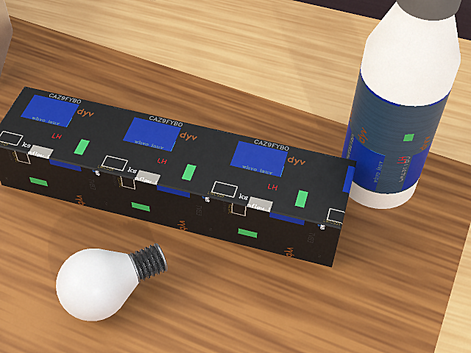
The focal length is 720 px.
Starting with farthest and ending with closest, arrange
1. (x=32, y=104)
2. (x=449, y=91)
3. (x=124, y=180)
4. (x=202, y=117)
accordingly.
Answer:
(x=202, y=117)
(x=32, y=104)
(x=124, y=180)
(x=449, y=91)

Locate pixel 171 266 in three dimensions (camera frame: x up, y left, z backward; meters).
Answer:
(-0.051, 0.036, -0.404)

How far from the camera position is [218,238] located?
16.32 inches

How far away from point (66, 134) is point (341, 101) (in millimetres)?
187

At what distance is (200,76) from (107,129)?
0.108 metres

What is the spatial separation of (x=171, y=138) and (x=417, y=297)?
0.163m

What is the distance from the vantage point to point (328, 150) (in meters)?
0.460

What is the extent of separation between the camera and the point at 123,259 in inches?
14.65

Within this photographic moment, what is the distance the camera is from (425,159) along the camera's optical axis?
0.411m

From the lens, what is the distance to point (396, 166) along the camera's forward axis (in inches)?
15.78

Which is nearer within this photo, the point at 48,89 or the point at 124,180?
the point at 124,180

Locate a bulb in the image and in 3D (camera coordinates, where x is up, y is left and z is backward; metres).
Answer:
(104, 279), at (-0.052, 0.065, -0.359)

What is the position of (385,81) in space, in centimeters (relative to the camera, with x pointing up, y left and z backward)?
(4.7, -7.4, -35.8)

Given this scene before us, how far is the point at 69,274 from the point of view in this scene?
1.180 ft

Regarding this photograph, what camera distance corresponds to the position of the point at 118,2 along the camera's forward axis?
549mm

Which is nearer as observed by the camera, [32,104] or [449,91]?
[449,91]

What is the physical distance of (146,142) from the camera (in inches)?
16.09

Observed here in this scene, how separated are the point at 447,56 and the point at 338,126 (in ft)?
0.434
